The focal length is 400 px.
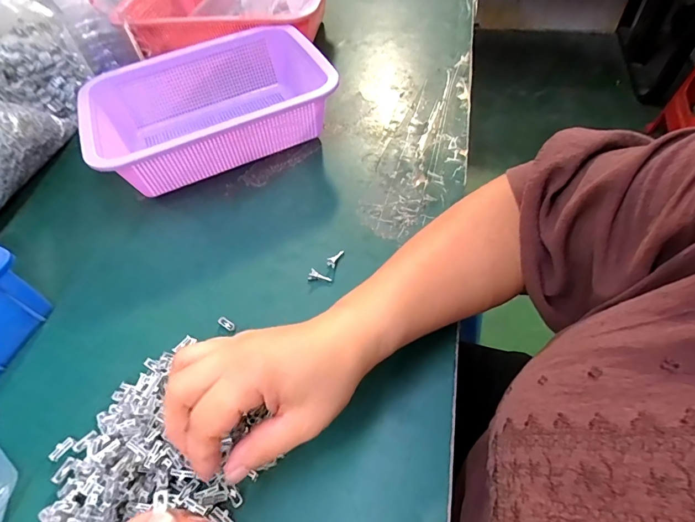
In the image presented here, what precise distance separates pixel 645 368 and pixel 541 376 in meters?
0.059

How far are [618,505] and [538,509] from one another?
0.039 metres

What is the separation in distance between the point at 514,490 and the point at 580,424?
5.3 cm

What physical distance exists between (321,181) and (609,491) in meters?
0.349

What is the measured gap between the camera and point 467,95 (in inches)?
19.92

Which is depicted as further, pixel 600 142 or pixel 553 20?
pixel 553 20

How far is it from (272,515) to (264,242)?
0.229 metres

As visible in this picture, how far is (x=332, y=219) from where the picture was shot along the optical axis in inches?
15.82

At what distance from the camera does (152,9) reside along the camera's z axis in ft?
2.008

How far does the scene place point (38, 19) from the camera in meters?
0.531

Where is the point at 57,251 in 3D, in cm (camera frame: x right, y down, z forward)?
(-29.3, -0.9, 40.5)

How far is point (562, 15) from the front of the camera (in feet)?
6.721

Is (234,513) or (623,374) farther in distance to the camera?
(234,513)

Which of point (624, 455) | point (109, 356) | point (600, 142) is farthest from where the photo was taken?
point (109, 356)

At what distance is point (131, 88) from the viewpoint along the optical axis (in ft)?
1.585

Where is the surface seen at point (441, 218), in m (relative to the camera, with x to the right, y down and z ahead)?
(0.074, -0.033, 0.314)

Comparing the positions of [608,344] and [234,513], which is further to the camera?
[234,513]

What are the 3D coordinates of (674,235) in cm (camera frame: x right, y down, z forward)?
(16.7, -1.3, 20.5)

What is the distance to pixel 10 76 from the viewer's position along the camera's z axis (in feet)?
1.636

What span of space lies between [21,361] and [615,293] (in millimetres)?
452

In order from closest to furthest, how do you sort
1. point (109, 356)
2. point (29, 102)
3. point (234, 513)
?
point (234, 513) → point (109, 356) → point (29, 102)

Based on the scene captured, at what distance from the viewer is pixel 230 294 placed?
364mm

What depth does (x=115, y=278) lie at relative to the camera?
38.0cm
